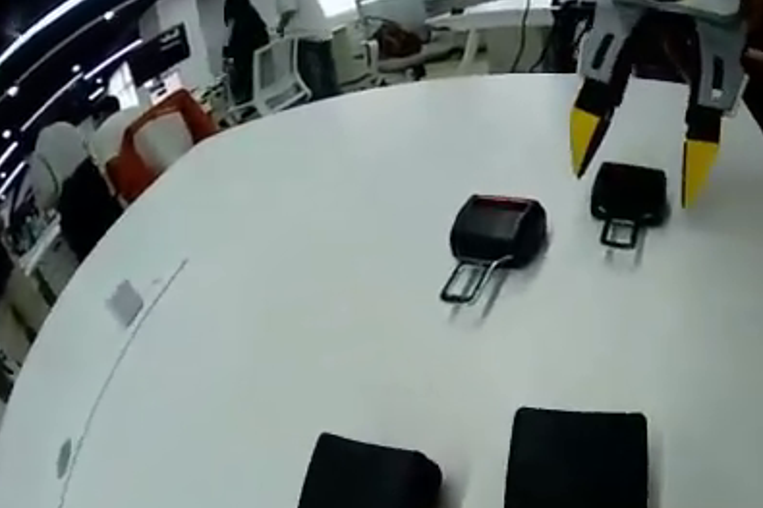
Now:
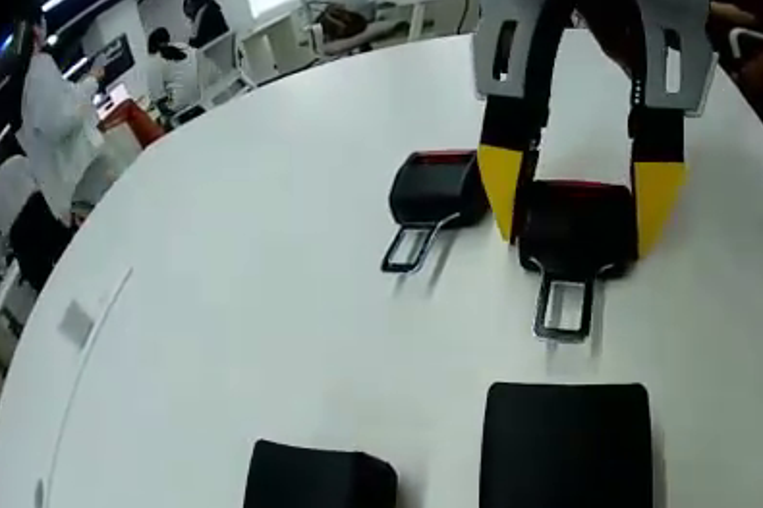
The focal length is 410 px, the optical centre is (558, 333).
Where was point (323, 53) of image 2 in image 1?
[377, 69]
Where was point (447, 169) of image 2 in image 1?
[503, 214]
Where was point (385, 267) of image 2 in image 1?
[443, 297]
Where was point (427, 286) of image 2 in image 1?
[481, 316]
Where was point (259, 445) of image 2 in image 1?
[323, 437]
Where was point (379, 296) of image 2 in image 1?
[434, 318]
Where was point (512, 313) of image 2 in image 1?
[554, 346]
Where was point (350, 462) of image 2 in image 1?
[410, 460]
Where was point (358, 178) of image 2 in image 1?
[418, 206]
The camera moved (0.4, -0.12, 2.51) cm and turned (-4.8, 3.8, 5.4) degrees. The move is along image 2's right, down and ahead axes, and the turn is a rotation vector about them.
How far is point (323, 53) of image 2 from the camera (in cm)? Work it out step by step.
In image 1: (377, 69)
Lens distortion: too large to triangulate
Depth ≈ 155.6 cm
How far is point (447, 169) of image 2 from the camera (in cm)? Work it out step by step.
In image 1: (503, 214)
Lens distortion: too large to triangulate
Depth ≈ 19.5 cm
